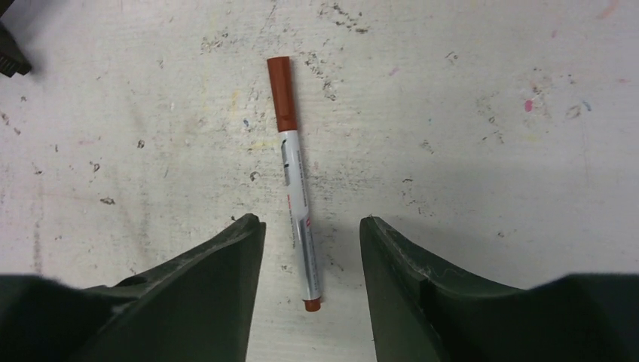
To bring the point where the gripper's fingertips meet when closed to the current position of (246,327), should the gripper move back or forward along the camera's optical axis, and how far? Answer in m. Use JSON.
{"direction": "back", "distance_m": 0.039}

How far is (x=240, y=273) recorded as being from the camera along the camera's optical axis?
0.104 m

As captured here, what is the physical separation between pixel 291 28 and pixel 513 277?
0.178 m

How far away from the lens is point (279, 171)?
0.615 ft

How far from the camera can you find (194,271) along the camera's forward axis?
0.261 feet

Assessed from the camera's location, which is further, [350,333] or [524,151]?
[350,333]

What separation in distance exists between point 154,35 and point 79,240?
0.143m

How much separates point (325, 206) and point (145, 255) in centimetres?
12.2

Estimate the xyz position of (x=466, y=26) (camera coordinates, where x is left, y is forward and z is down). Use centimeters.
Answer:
(-7.6, 16.4, -7.8)

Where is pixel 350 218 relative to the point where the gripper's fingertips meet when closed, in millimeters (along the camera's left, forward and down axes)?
(-21, 32, 3)

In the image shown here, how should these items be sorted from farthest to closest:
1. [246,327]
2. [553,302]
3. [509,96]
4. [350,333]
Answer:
1. [350,333]
2. [509,96]
3. [246,327]
4. [553,302]

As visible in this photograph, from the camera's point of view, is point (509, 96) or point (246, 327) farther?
point (509, 96)

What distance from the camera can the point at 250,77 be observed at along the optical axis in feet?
0.614

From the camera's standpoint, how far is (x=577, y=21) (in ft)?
0.506

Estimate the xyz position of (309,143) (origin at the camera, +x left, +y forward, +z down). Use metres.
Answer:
(0.004, 0.183, -0.021)

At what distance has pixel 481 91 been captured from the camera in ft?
0.539

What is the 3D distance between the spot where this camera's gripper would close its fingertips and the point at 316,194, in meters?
0.036

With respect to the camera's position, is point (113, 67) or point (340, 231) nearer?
point (340, 231)

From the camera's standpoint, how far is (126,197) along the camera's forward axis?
0.208 meters

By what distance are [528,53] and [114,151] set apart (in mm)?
242

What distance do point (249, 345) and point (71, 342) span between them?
7.15 inches

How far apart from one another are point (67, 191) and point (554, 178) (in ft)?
0.953

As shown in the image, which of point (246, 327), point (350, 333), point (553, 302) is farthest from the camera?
point (350, 333)

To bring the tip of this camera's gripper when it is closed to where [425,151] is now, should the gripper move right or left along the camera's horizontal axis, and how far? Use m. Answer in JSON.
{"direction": "right", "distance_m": 0.060}

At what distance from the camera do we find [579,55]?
155mm

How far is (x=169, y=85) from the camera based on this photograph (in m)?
0.197

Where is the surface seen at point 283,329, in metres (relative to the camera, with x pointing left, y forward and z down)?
(0.020, 0.193, 0.088)
